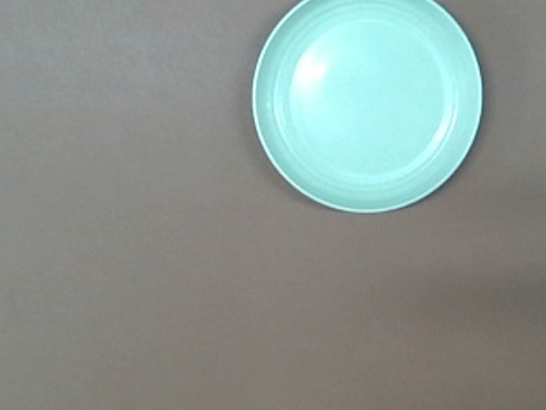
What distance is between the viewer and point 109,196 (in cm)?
65.1

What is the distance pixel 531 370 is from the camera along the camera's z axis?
63.1cm

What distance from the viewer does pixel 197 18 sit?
24.28 inches

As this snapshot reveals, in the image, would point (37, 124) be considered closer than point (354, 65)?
No

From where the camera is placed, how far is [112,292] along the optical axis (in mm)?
666

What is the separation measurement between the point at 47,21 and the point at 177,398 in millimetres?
375

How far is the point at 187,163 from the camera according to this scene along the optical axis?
63.8cm

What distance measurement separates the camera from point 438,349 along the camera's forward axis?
2.093 ft

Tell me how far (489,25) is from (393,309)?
0.275 metres

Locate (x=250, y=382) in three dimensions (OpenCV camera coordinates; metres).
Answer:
(-0.021, 0.175, 0.664)

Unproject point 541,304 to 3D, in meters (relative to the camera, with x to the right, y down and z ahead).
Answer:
(0.255, 0.095, 0.620)

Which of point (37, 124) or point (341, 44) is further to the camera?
point (37, 124)

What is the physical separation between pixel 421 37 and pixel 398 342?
285mm

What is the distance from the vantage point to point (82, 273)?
666 millimetres

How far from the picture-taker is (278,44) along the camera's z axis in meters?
0.594

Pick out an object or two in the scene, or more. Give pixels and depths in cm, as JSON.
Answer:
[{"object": "green plate", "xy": [368, 96], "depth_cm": 60.5}]

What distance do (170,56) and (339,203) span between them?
0.202 m
